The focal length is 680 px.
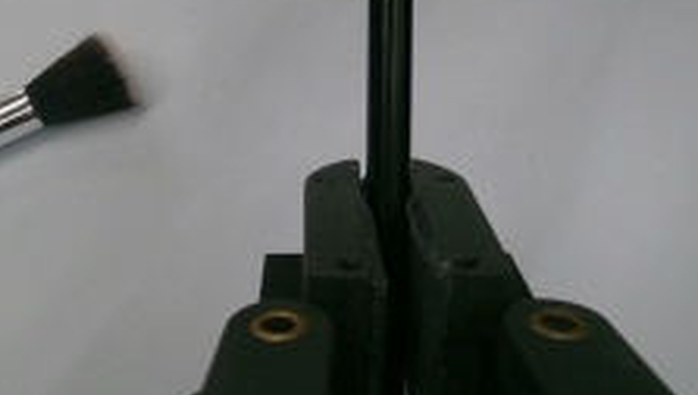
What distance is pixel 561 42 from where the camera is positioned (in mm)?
214

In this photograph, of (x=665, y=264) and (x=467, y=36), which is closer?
(x=665, y=264)

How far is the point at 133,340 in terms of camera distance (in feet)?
0.553

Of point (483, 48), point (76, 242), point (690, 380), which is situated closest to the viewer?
point (690, 380)

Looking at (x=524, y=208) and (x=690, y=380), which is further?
(x=524, y=208)

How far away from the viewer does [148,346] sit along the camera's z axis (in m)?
0.168

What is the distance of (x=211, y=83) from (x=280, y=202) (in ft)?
0.163

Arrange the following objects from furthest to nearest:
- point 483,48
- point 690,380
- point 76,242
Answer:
point 483,48
point 76,242
point 690,380

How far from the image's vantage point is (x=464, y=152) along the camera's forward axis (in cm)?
19.4

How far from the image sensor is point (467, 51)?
0.214m

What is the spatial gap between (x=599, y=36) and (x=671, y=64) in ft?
0.073

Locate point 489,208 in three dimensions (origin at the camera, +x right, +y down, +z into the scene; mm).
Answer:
(37, 3, 185)

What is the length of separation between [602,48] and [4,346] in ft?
0.624

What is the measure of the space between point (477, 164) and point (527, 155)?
1.4 cm

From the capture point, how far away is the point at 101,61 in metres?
0.195

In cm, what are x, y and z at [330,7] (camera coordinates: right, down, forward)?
(-0.7, -6.3, 22.6)

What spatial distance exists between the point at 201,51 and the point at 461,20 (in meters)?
0.085

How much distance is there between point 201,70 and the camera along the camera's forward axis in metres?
0.214

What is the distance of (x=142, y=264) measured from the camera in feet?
0.587

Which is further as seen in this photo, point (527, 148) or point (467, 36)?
point (467, 36)

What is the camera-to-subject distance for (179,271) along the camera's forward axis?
178 mm

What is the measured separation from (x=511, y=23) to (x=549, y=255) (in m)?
0.082

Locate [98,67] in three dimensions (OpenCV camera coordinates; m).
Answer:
(-0.074, -0.038, 0.194)
